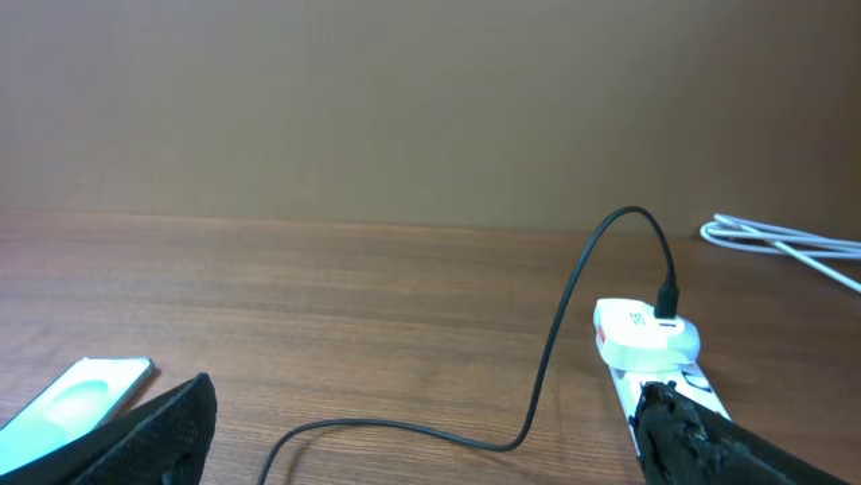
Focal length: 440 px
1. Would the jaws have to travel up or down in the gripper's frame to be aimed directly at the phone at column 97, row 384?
Down.
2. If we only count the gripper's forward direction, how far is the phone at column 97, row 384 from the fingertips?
About 7.6 inches.
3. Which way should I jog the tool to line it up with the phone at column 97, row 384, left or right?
Left.
